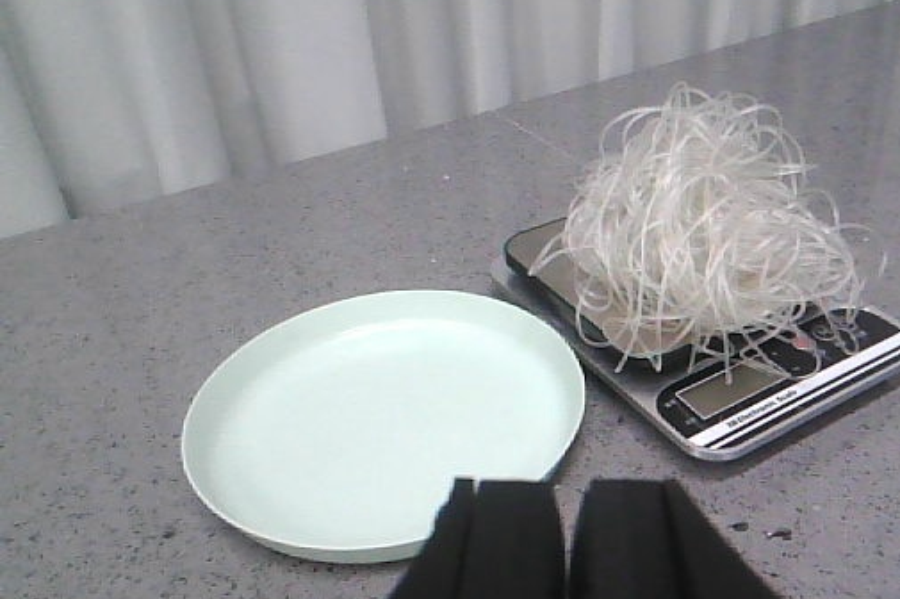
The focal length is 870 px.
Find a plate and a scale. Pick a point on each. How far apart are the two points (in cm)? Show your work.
Plate: at (330, 437), depth ≈ 41.5 cm
Scale: at (719, 419), depth ≈ 38.8 cm
Difference across the image ≈ 18.0 cm
Depth difference = 41.5 − 38.8 = 2.7 cm
Straight-line distance = √(difference across the image² + depth difference²) = √(18.0² + 2.7²) = 18.2 cm
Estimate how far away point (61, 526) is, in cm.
37.7
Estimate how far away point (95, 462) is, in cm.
41.0
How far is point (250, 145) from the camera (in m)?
0.70
